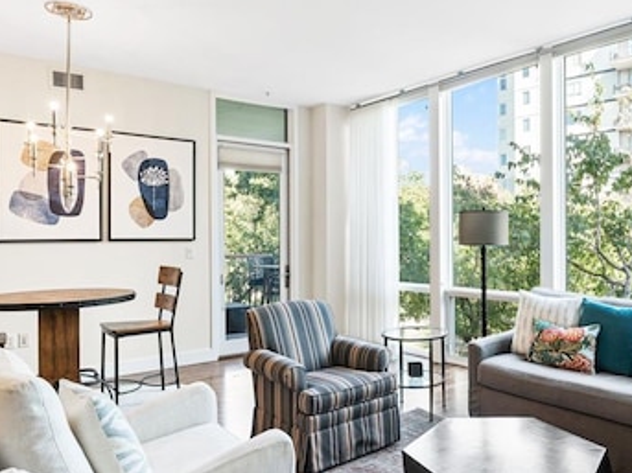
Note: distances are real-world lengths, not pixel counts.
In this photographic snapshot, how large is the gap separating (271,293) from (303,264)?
1.59ft

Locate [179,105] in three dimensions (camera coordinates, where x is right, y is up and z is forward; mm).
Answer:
(-1302, 1300, 5832)

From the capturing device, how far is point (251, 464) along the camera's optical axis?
66.9 inches

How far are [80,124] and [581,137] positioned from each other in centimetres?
430

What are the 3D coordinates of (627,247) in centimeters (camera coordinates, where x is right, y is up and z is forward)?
(231, -8, 384)

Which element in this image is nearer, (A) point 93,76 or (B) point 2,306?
(B) point 2,306

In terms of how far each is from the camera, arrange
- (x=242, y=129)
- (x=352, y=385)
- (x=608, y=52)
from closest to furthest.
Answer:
1. (x=352, y=385)
2. (x=608, y=52)
3. (x=242, y=129)

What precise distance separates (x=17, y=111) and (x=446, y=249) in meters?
3.87

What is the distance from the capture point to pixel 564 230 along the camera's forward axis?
422 centimetres

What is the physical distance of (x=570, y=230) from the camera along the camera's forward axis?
419 centimetres

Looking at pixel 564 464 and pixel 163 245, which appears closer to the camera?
pixel 564 464

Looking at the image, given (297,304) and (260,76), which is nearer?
(297,304)

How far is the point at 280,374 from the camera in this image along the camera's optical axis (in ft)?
10.5

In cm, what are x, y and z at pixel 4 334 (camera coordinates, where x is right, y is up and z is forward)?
(-223, -71, 459)

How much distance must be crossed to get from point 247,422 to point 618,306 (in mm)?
2589

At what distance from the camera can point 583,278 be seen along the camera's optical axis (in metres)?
4.09

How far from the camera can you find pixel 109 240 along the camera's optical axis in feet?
17.9

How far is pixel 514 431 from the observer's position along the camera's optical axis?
99.3 inches

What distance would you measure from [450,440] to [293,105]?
4.80 m

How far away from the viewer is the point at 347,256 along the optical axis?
6436 mm

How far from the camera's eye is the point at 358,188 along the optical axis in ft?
20.7

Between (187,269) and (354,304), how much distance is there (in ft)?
5.95

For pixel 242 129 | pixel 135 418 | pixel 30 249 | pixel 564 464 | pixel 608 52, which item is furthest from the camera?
pixel 242 129
